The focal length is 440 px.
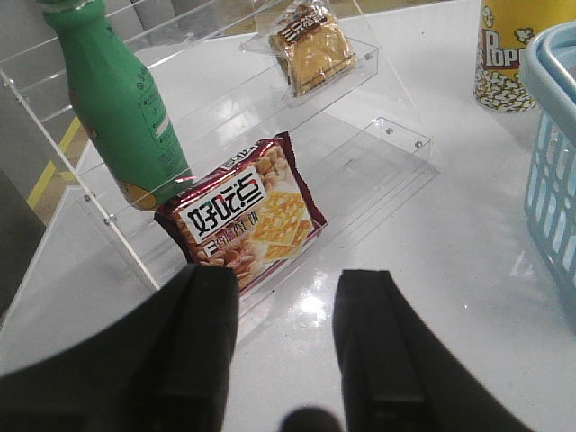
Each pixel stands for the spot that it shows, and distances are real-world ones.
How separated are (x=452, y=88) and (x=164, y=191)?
456 millimetres

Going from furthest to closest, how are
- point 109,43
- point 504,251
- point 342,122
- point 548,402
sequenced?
point 342,122 → point 504,251 → point 548,402 → point 109,43

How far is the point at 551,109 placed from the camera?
1.027ft

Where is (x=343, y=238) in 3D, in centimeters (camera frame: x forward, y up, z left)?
(48.3, -4.7, -6.0)

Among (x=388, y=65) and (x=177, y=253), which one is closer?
(x=177, y=253)

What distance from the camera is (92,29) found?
0.309 metres

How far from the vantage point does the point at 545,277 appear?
1.360 ft

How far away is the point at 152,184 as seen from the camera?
0.388 metres

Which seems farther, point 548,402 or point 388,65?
point 388,65

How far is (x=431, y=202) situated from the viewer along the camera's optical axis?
501 mm

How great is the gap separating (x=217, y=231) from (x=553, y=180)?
0.951 feet

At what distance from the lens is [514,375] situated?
36.0cm

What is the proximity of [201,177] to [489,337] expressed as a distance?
29.0 cm

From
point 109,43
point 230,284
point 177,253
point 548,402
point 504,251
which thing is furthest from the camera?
point 177,253

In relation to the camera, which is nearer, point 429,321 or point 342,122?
point 429,321

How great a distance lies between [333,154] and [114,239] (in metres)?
0.295

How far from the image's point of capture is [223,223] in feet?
1.292

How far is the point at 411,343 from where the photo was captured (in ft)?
0.278

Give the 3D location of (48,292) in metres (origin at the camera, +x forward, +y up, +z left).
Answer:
(0.495, -0.108, 0.268)

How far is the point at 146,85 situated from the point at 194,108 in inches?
14.84

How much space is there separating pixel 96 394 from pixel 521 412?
372 mm

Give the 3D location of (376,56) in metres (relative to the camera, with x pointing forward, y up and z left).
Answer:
(0.508, 0.160, -0.101)

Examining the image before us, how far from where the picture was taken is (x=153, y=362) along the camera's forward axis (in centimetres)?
7.4
